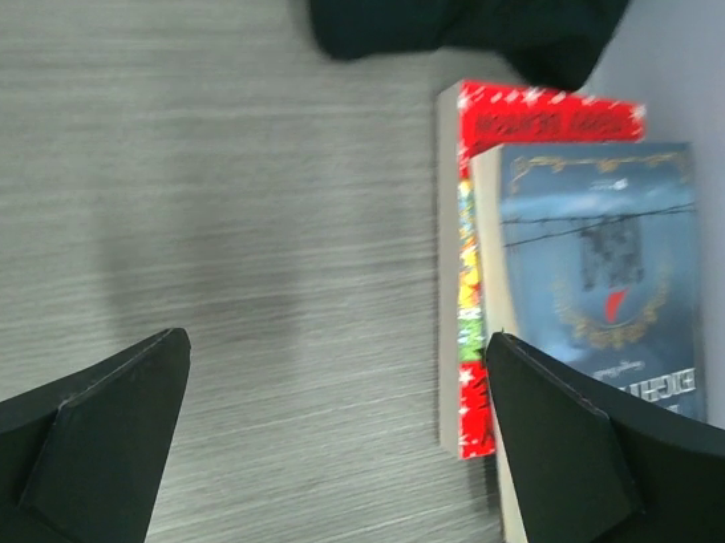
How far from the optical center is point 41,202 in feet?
0.730

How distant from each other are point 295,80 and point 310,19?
1.30 inches

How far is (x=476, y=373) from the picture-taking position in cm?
27.6

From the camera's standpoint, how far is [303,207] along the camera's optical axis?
0.868 feet

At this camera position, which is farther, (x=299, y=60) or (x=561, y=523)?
(x=299, y=60)

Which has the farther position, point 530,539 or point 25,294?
point 25,294

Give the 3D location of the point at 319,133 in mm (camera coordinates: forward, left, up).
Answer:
(267, 22, 71)

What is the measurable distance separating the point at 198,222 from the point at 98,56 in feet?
0.281

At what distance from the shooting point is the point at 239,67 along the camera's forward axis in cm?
25.3

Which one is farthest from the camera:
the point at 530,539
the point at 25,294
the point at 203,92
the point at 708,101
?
the point at 708,101

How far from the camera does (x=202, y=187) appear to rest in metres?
0.247

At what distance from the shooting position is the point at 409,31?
258 mm

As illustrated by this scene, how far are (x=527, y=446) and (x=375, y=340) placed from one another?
16.2 cm

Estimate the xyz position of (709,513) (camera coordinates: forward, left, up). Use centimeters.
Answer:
(6.1, -4.1, -2.8)

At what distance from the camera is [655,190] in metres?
0.298

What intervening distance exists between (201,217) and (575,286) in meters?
0.194

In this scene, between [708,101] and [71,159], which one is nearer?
[71,159]

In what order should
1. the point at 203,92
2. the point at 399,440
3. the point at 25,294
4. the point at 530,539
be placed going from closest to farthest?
the point at 530,539
the point at 25,294
the point at 203,92
the point at 399,440

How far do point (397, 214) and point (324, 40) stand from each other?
95 mm

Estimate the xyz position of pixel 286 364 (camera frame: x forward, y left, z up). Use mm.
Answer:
(262, 39, -47)

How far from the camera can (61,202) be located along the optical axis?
0.225 meters

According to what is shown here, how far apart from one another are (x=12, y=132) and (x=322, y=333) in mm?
167

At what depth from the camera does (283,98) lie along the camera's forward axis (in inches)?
10.26
